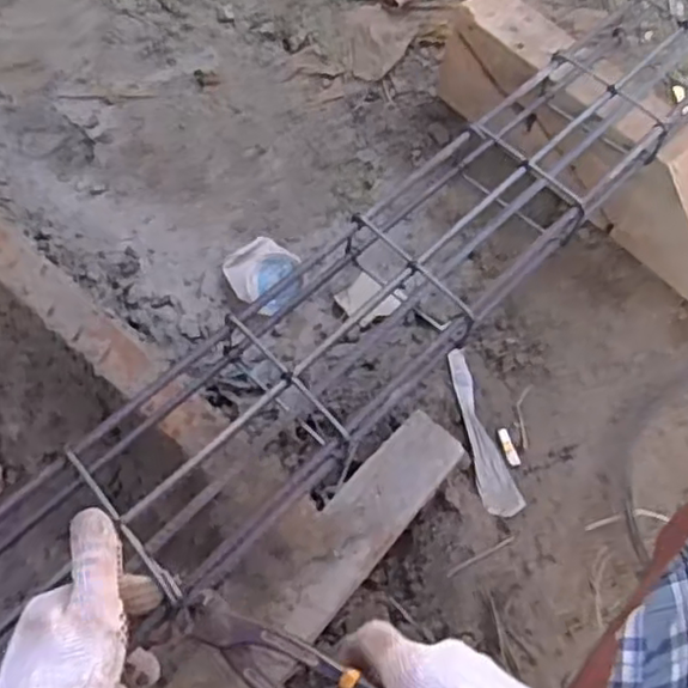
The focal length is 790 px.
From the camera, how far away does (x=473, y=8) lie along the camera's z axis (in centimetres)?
88.1

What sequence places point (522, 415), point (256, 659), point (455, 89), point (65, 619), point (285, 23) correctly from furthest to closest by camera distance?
point (285, 23) > point (455, 89) > point (522, 415) > point (256, 659) > point (65, 619)

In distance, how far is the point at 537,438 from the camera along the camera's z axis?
83.9cm

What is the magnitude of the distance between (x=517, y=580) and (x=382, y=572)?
129 mm

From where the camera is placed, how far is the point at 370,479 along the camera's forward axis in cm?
72.1

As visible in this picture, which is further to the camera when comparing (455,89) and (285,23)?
(285,23)

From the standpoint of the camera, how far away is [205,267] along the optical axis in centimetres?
91.2

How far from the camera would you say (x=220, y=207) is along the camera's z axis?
0.946 m

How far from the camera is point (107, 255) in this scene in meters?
0.894

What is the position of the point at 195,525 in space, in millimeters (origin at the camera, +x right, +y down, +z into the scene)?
(-129, 157, 711)

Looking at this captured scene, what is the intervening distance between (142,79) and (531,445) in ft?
2.182

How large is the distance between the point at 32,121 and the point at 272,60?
312 mm

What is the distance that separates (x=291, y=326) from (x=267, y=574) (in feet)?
0.986

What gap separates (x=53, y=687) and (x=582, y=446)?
1.897 feet

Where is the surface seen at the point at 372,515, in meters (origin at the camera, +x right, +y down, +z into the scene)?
(0.026, 0.148, 0.703)

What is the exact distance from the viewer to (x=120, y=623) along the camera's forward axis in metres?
0.464

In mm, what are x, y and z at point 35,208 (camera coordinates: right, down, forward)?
(-351, -155, 908)

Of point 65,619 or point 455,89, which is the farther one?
point 455,89

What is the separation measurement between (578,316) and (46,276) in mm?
568

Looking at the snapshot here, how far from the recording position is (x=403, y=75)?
1.028m

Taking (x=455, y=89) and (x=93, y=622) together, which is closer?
(x=93, y=622)

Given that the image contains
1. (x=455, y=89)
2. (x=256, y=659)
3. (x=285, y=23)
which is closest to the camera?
(x=256, y=659)

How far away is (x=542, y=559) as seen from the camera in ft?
2.582
